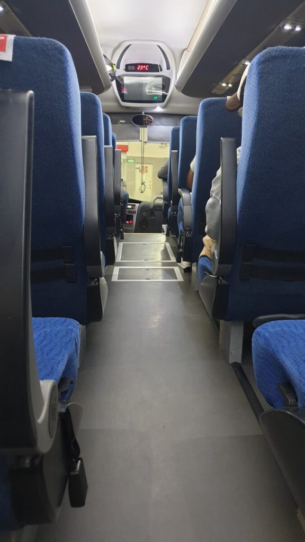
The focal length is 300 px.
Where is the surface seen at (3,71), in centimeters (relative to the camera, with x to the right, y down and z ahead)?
(-38, -51, 77)

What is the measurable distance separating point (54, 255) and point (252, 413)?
40.3 inches

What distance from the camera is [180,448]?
1.10 meters

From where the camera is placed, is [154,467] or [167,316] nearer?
[154,467]

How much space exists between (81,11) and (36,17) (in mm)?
558

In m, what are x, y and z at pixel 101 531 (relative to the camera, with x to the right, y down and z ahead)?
(-0.14, 0.73, 0.85)

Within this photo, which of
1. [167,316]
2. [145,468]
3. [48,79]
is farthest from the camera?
[167,316]

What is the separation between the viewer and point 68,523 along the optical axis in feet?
2.82

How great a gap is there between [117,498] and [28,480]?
0.60 metres

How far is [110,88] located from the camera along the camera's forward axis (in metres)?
6.70

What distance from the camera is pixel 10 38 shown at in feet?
2.36

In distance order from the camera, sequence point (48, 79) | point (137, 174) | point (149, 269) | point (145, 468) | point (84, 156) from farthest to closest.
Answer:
point (137, 174), point (149, 269), point (84, 156), point (145, 468), point (48, 79)

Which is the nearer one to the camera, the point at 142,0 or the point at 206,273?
the point at 206,273

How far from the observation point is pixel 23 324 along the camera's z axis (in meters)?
0.35

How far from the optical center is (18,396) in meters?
0.38

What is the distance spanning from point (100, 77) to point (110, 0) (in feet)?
3.59

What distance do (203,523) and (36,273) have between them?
97 cm

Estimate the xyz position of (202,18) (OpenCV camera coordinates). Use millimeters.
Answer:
(819, -4183, 5027)

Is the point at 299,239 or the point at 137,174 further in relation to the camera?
the point at 137,174

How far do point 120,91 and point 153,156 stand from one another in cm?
170

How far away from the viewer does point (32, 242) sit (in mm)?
1080

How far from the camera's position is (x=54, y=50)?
80 cm

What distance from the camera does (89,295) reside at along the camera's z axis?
125cm
